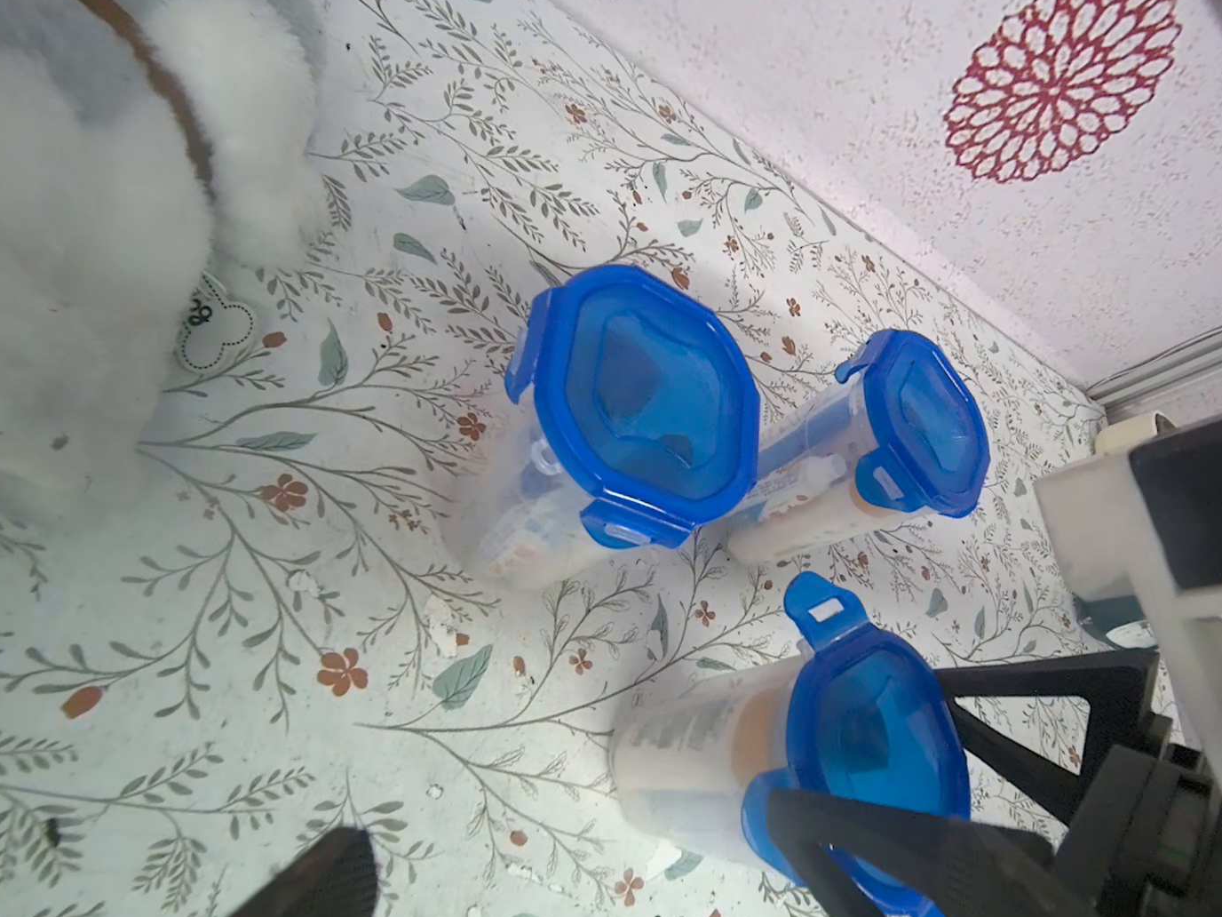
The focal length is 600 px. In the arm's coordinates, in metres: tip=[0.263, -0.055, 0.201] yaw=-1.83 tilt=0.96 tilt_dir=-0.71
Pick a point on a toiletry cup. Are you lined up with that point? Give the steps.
Toiletry cup: at (685, 765)
Going straight down, the gripper lands at: (428, 799)
Gap right in the image ≈ 0.084 m
Gap up in the image ≈ 0.012 m
Image right, in the arm's axes = (cos(yaw), sin(yaw)) = (cos(-1.83), sin(-1.83)) = (-0.256, -0.967)
Image up, in the arm's axes = (-sin(yaw), cos(yaw)) = (0.967, -0.256)
Move = gap right * image right + gap up * image up = 0.084 * (-0.256, -0.967) + 0.012 * (0.967, -0.256) = (-0.010, -0.084) m
New position = tip + move = (0.263, -0.055) + (-0.010, -0.084) = (0.253, -0.139) m
Length of the move = sqrt((-0.010)^2 + (-0.084)^2) = 0.085 m
Lined up (within 0.02 m)? 0.085 >= 0.02, so no
